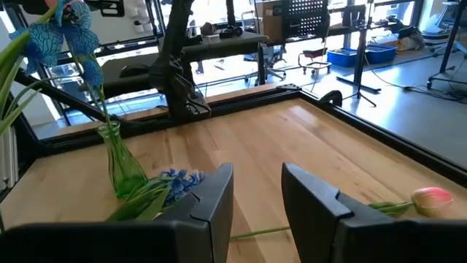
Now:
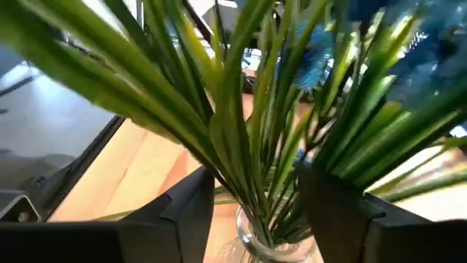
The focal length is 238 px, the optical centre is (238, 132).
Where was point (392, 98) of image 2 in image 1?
out of view
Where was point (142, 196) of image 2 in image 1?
out of view
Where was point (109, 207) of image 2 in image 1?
out of view
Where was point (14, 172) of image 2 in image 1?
out of view
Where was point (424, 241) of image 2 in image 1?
on the gripper
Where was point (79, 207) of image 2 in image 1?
out of view
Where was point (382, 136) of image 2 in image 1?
out of view
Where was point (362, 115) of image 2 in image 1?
out of view
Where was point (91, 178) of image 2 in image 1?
out of view
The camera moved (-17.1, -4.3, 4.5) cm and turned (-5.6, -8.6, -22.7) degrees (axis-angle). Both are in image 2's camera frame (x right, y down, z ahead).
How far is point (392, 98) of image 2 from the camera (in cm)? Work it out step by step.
Match in image 1: out of view, so can't triangulate
Estimated depth ≈ 8.6 cm
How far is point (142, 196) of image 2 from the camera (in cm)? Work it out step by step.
Match in image 1: out of view, so can't triangulate
Estimated depth ≈ 30.0 cm
